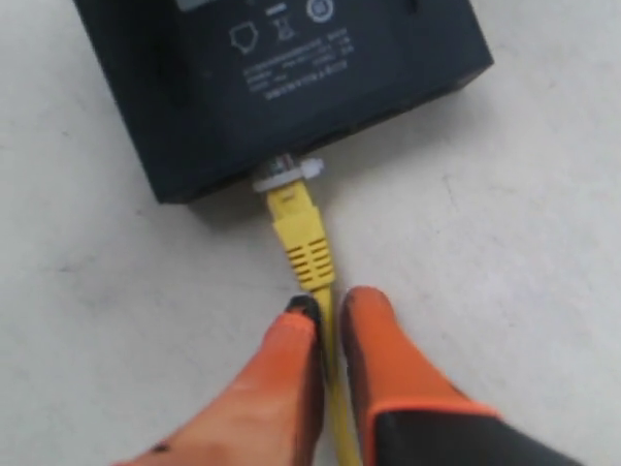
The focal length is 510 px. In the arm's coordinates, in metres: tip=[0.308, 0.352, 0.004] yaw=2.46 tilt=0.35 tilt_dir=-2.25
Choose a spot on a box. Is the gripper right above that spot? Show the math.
Box: at (278, 64)
Spot straight below the gripper: (333, 325)
Error right in the image ≈ -0.014 m
Error up in the image ≈ 0.062 m
Image right, in the arm's axes = (cos(yaw), sin(yaw)) = (cos(2.46), sin(2.46)) = (-0.777, 0.630)
Image up, in the arm's axes = (-sin(yaw), cos(yaw)) = (-0.630, -0.777)
Move = error right × image right + error up × image up = -0.014 × (-0.777, 0.630) + 0.062 × (-0.630, -0.777) = (-0.028, -0.057) m
Target = tip + move = (0.308, 0.352) + (-0.028, -0.057) = (0.280, 0.295) m
Length of the move = √((-0.028)² + (-0.057)²) = 0.064 m
Lined up (within 0.02 m)? 0.064 ≥ 0.02, so no
